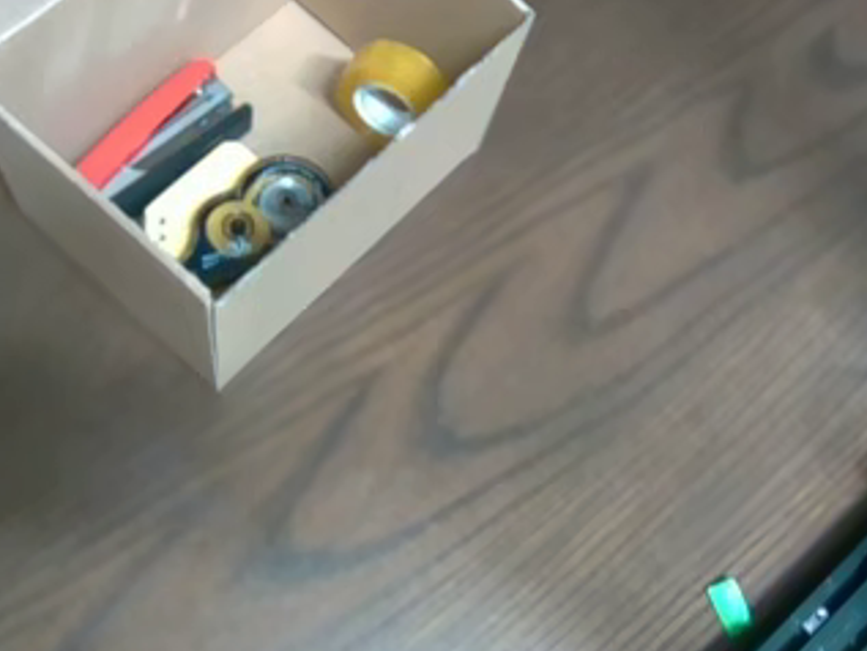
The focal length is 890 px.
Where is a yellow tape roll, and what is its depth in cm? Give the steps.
Position in the image: (389, 83)
Edges: (352, 121), (422, 52)
Span in pixels = √((422 − 352)² + (121 − 52)²) = 98 px
Actual span ≈ 4.8 cm
Distance = focal length × actual span ÷ span in pixels = 890 × 4.8 ÷ 98 = 43.6 cm
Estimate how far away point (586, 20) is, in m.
0.495
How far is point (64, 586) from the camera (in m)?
0.383
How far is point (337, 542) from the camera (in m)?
0.402
